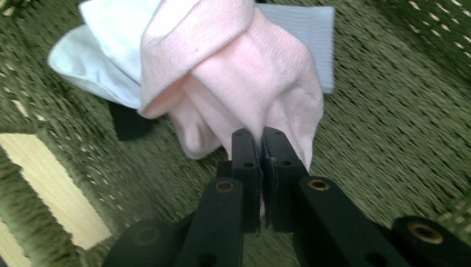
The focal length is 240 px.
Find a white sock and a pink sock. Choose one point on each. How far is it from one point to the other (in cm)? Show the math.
White sock: at (104, 38), depth ≈ 17.7 cm
Pink sock: at (244, 71), depth ≈ 11.3 cm
Difference in the image plane ≈ 10.9 cm
Depth difference = 17.7 − 11.3 = 6.4 cm
Total distance = √(difference in the image plane² + depth difference²) = √(10.9² + 6.4²) = 12.6 cm
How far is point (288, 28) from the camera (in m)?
0.19
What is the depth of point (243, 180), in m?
0.08
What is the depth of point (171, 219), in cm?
20.7
